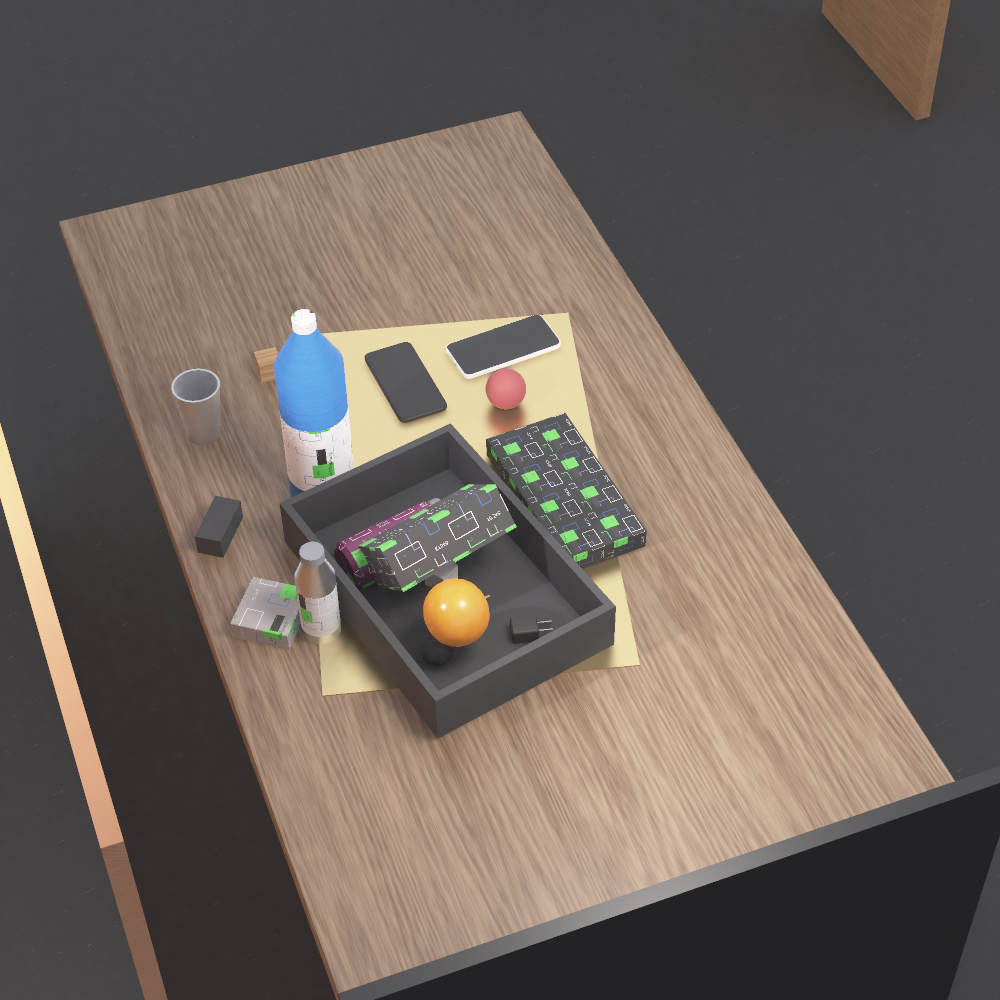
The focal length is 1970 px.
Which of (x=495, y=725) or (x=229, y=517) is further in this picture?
(x=229, y=517)

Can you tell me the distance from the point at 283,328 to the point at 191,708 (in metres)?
0.699

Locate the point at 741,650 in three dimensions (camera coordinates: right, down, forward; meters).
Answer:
(0.301, 0.188, 2.463)

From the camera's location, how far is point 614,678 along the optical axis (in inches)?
95.88

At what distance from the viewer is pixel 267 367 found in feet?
9.123

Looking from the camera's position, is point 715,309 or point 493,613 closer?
point 493,613

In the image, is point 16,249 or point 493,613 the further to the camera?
point 16,249

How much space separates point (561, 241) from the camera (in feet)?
9.842

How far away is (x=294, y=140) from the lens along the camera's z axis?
4.219 m

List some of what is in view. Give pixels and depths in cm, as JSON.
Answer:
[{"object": "ball", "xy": [505, 388], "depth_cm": 271.2}, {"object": "box", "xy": [437, 536], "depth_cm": 242.0}]

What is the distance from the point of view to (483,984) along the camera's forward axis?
2.077 meters

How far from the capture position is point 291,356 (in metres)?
2.445

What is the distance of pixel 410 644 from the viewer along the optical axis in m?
2.469

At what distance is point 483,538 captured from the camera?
8.006 feet

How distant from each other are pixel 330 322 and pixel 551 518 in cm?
52.6

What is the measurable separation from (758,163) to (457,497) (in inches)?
74.89

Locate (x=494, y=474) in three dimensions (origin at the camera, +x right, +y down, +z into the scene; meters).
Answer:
(-0.007, -0.033, 2.566)

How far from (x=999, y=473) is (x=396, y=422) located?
4.301ft
